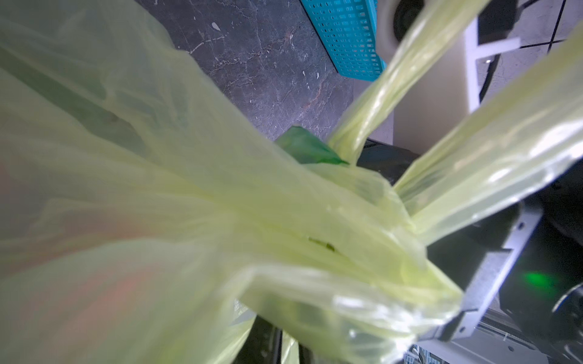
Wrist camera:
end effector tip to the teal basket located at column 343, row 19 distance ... 0.334 metres
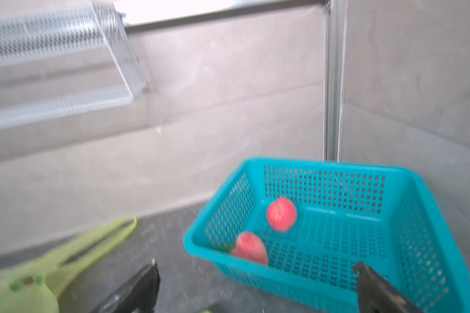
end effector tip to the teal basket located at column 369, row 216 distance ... 0.395 metres
